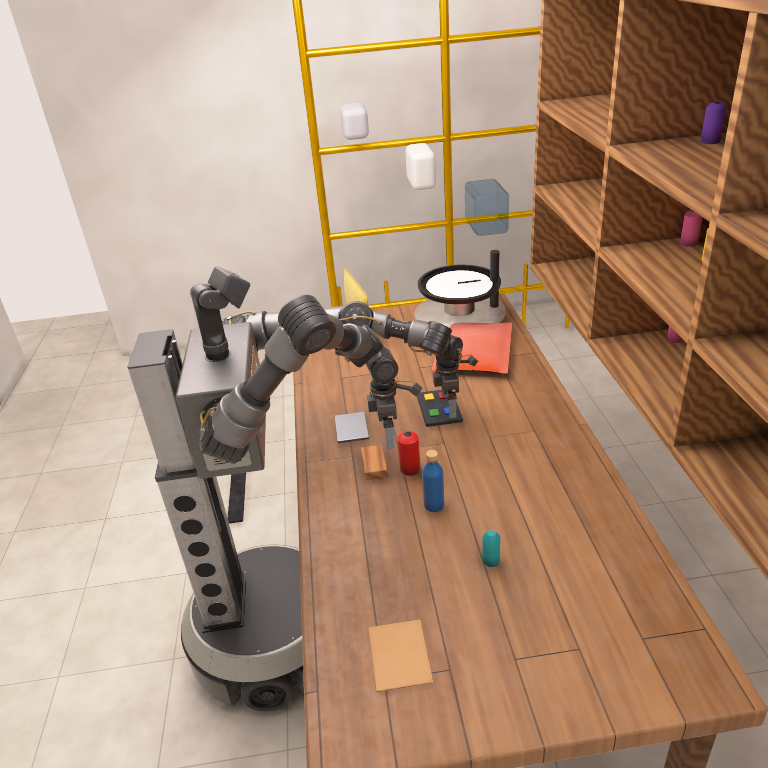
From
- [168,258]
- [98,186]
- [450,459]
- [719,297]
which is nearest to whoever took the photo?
[719,297]

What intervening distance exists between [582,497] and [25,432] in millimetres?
3084

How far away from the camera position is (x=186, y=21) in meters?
3.432

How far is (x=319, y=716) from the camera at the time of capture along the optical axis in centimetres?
140.5

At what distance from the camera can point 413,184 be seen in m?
3.385

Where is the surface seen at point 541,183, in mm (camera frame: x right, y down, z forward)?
(650, -827, 2877)

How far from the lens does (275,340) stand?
1.502 meters

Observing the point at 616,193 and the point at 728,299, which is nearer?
the point at 728,299

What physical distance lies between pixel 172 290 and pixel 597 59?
2662 millimetres

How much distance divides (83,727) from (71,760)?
0.108 meters

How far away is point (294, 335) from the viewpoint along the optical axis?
1464 millimetres

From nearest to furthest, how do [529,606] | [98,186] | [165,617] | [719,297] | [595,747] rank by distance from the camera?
[595,747]
[529,606]
[719,297]
[165,617]
[98,186]

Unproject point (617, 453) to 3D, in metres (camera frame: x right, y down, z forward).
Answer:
(1.083, 0.322, 3.236)

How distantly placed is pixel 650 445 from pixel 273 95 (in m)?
2.598

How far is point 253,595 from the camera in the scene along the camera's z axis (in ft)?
7.778

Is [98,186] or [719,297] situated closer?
[719,297]

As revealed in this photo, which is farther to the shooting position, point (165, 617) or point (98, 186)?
point (98, 186)

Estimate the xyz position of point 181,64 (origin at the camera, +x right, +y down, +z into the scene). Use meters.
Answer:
(-1.025, -1.617, 3.531)

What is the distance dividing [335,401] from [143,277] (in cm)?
226.9

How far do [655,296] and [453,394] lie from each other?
641 mm

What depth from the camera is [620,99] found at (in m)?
2.057

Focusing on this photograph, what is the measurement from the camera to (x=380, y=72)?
3.669 metres

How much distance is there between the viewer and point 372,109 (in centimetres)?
376.4
